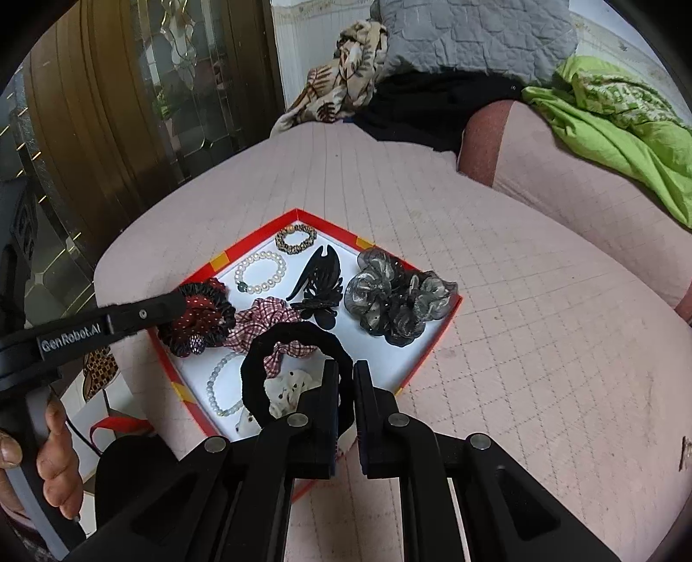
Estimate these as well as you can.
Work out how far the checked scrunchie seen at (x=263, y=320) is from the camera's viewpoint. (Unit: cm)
approximately 24 cm
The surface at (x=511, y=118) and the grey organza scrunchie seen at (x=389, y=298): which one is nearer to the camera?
the grey organza scrunchie seen at (x=389, y=298)
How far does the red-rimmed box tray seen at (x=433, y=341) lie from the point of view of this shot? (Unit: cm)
approximately 26 cm
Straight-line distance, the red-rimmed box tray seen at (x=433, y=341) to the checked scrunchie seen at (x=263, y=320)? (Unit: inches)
approximately 7 in
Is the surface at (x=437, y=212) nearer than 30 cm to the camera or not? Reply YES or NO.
NO
